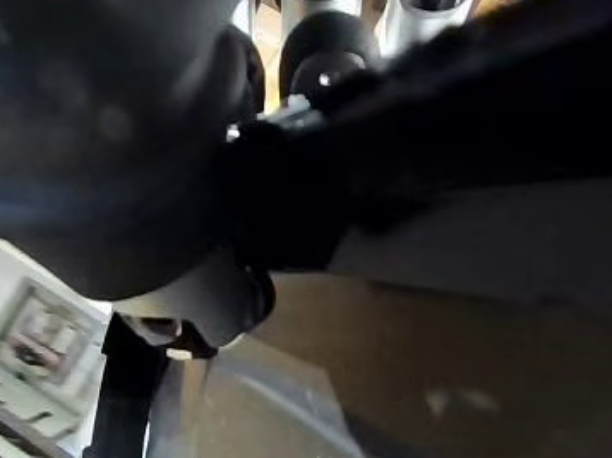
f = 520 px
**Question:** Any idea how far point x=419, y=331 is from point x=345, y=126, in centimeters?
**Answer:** I get 4.0 cm.

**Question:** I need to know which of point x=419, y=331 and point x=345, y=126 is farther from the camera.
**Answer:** Point x=419, y=331, I'd say.

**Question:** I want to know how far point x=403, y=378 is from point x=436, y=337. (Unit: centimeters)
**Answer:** 1.1 cm or so.

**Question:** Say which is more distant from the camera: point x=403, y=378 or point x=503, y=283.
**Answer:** That would be point x=403, y=378.

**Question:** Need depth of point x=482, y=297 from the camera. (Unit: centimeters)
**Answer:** 7.2 cm.

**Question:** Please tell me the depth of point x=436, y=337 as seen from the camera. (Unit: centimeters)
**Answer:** 8.4 cm.

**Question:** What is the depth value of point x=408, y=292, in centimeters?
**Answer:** Approximately 8.5 cm.

